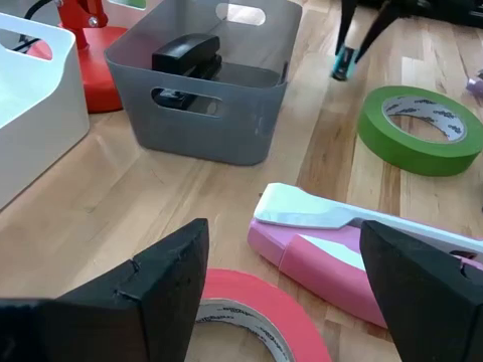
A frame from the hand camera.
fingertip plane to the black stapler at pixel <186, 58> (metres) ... 0.236
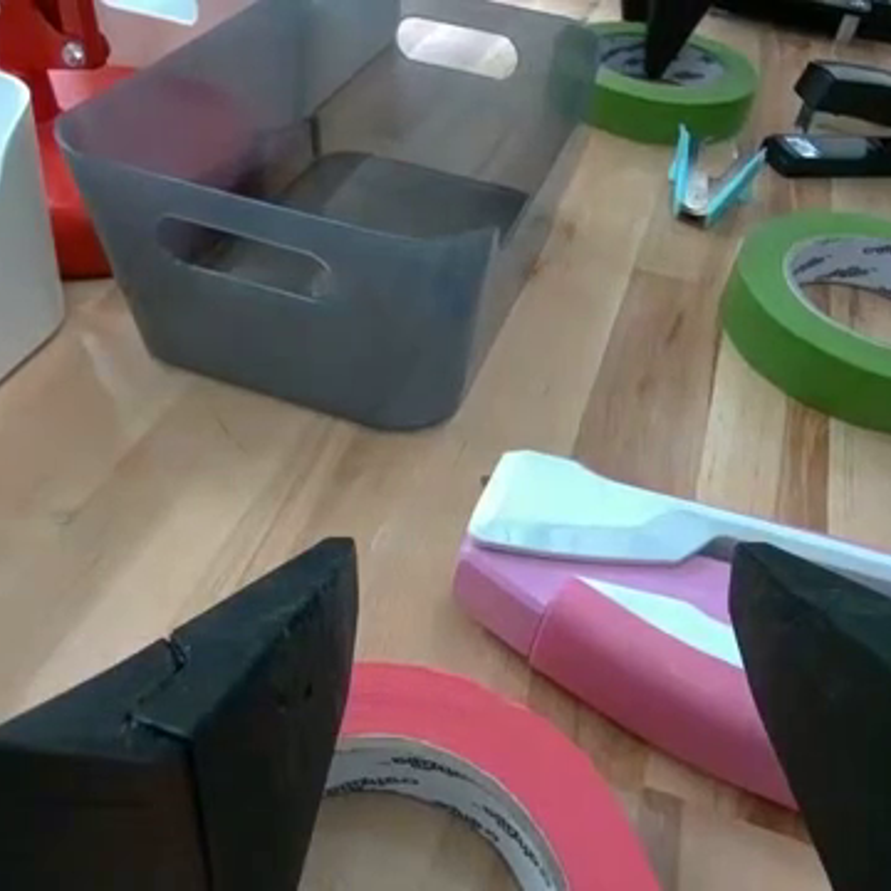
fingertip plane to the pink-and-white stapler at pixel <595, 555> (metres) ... 0.088
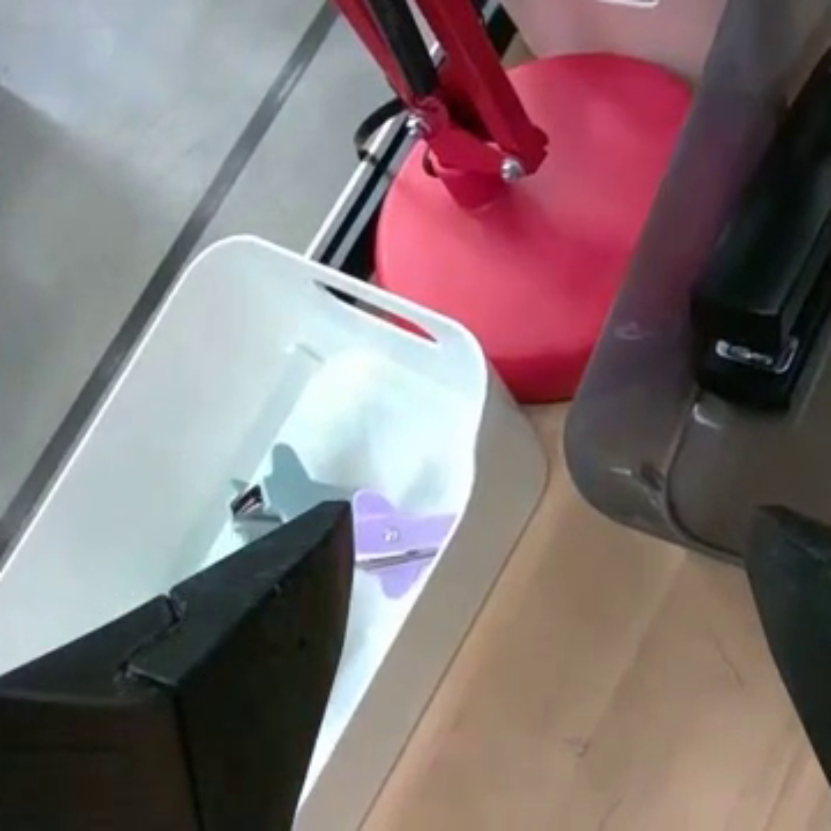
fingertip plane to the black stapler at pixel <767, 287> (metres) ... 0.116
